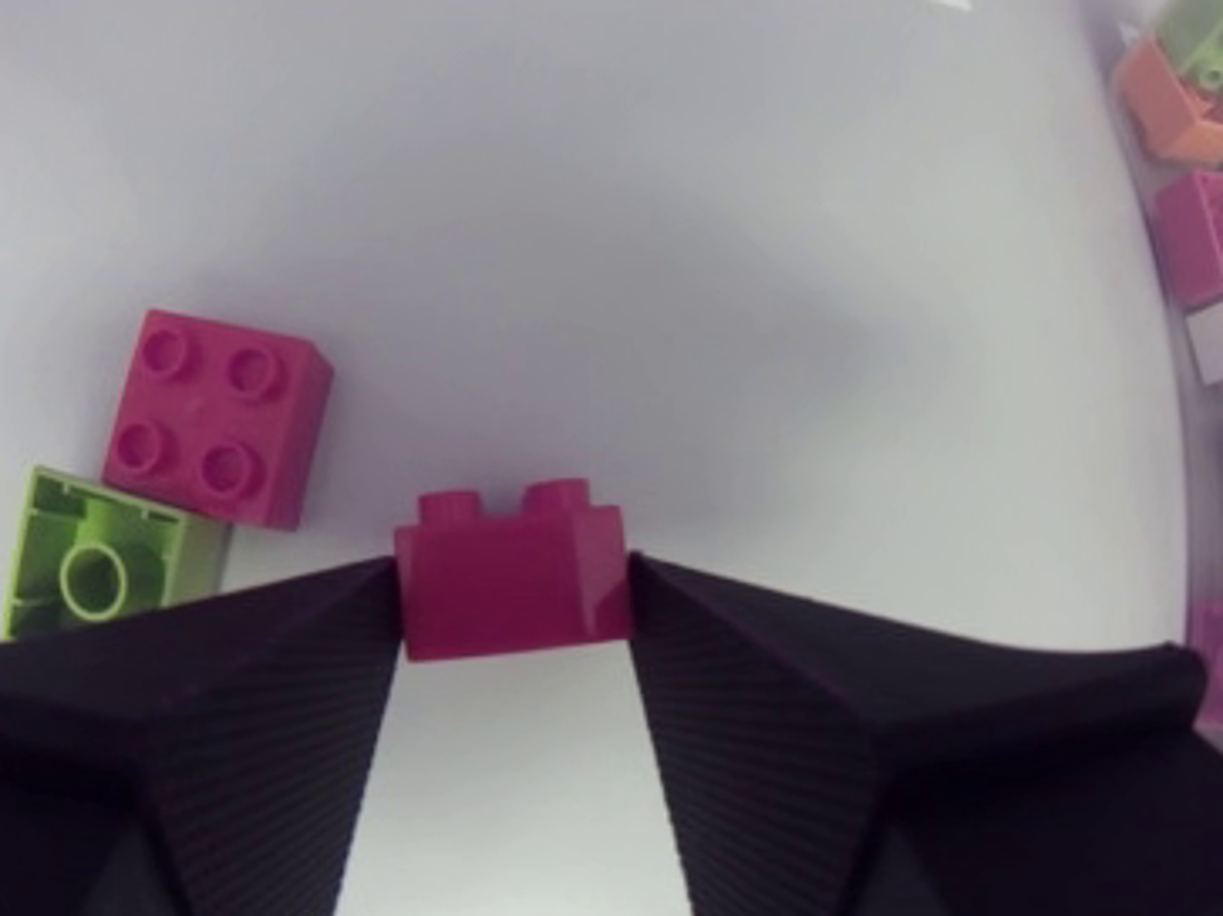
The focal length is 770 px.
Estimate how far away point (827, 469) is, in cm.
13.9
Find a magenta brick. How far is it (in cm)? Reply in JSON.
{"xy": [513, 570], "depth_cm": 12.6}
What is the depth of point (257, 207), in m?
0.146
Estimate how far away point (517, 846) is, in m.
0.120
